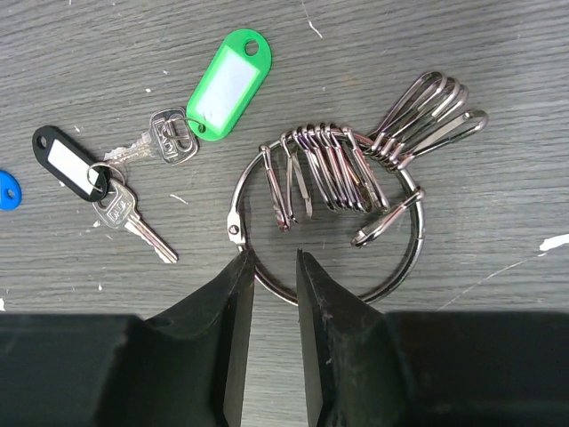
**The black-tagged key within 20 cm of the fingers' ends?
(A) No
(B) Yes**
(B) Yes

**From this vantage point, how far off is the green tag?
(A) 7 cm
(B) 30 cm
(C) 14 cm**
(C) 14 cm

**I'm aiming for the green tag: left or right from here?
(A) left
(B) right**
(A) left

